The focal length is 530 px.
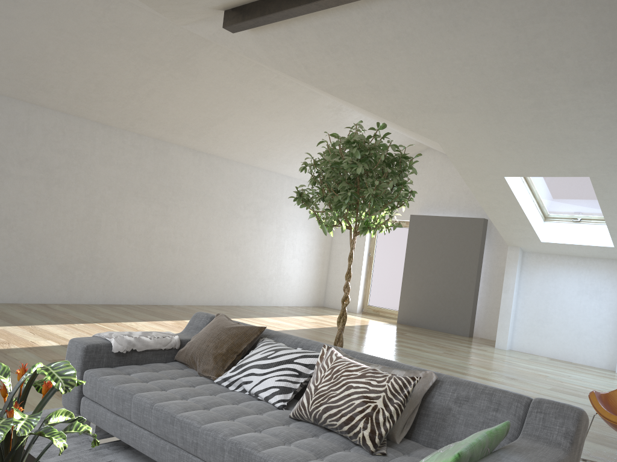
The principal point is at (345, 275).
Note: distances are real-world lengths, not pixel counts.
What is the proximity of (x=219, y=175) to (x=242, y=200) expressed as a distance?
0.71 m

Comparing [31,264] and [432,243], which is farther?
[432,243]

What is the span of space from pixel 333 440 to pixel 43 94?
709 cm

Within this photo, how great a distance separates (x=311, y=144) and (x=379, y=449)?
335 inches

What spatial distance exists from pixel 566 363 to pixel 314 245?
239 inches

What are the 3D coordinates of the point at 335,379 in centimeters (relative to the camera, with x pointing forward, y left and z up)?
(235, 4, -46)

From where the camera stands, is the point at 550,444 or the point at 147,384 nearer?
the point at 550,444

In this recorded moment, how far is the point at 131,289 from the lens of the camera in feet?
28.8

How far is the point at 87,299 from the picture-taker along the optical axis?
27.0ft

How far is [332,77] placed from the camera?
625 centimetres

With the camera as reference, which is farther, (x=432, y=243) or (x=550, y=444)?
(x=432, y=243)

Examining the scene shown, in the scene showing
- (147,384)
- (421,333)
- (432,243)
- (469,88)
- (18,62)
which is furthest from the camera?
(432,243)

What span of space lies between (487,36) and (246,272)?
6.99 m

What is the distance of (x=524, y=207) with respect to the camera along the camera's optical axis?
301 inches

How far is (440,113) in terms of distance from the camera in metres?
6.18

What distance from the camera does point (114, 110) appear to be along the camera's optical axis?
7.83 m

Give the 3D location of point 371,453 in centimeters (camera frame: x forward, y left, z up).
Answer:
(210, -10, -70)

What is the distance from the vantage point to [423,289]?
34.9 ft

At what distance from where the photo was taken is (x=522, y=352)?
881 cm

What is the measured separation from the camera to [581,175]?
6361 mm

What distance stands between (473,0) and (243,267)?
7.14 metres

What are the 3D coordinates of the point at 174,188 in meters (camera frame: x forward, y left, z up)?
(9.20, 2.94, 1.49)

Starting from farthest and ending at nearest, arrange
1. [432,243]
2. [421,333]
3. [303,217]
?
[303,217] > [432,243] > [421,333]
